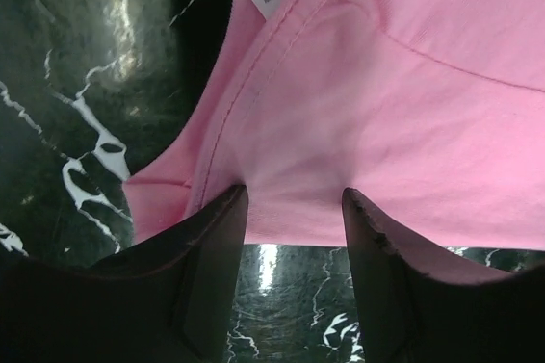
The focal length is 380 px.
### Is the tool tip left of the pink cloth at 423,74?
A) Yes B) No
A

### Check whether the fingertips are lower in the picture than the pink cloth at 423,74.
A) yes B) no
A

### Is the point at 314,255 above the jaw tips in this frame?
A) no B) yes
A

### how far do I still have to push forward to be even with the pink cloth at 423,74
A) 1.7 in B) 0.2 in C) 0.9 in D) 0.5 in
C

